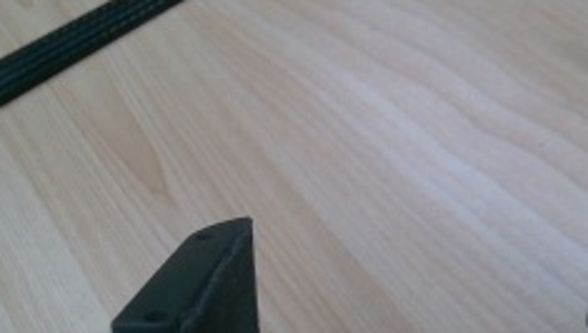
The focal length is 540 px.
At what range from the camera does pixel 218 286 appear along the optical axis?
7.9 cm

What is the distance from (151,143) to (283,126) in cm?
5.4

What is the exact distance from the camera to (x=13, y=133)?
247 millimetres

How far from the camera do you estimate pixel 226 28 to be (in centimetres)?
25.8

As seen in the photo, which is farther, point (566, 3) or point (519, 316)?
point (566, 3)

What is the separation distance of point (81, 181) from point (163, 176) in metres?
0.033

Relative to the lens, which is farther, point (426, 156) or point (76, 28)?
point (76, 28)

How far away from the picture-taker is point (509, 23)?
22.7 cm

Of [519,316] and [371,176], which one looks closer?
[519,316]

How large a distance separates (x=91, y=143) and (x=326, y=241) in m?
0.109

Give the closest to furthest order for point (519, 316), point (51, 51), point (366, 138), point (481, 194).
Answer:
point (519, 316) < point (481, 194) < point (366, 138) < point (51, 51)

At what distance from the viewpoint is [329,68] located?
0.764 feet

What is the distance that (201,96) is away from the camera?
238 mm

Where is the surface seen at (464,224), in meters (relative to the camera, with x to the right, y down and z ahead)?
(0.059, 0.020, 0.181)

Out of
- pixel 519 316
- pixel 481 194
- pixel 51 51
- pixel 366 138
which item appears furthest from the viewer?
pixel 51 51

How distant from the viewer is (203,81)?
0.795 ft

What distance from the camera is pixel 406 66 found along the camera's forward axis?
22.5cm

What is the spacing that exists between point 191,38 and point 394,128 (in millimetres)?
106

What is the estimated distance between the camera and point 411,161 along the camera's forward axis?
0.199 meters

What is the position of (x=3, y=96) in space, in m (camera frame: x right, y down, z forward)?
(-0.123, -0.029, 0.256)

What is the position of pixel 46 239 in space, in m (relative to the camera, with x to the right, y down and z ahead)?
(-0.090, 0.027, 0.214)

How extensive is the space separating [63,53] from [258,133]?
4.09 inches

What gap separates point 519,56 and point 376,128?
6.8cm
